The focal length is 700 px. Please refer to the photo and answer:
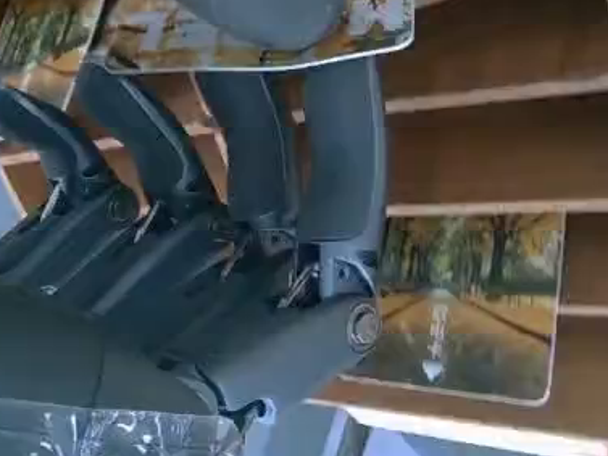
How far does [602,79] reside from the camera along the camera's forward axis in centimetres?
12.6

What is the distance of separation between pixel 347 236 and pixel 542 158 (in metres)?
0.050

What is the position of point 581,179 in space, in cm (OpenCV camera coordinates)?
(5.7, -1.0, 14.1)

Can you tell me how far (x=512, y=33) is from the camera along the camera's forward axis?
14.5 centimetres

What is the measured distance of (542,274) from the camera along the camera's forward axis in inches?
6.11

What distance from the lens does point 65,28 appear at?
0.640 ft

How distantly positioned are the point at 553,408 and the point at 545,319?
2.9 centimetres

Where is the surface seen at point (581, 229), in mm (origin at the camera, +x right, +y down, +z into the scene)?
(67, 0, 167)

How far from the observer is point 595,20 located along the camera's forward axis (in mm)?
135

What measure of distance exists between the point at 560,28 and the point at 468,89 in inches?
0.89

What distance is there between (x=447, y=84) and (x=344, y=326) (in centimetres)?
5.5

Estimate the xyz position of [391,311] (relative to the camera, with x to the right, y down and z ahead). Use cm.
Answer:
(2.2, 2.0, 17.3)

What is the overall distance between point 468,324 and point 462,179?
0.033m

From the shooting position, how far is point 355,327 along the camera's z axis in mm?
132

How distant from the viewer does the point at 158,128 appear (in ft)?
0.508

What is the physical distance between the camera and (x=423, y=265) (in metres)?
0.173

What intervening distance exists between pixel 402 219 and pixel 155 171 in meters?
0.065

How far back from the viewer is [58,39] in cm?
19.5
